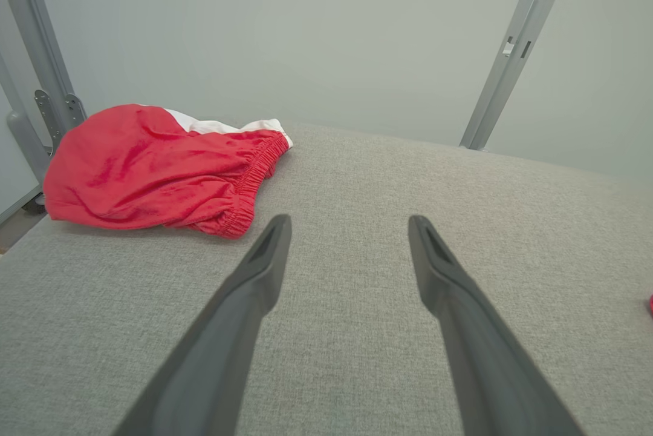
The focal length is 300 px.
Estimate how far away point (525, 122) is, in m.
0.73
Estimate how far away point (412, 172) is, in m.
0.35
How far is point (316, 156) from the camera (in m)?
0.36
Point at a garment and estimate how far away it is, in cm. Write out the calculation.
Position in the image: (105, 186)
Edge pixels: (52, 158), (261, 181)
Span in pixels = √((261 - 52)² + (181 - 158)²) = 210 px
Physical span ≈ 18.2 cm
Distance = focal length · physical span / span in pixels = 300 · 18.2 / 210 = 26.0 cm
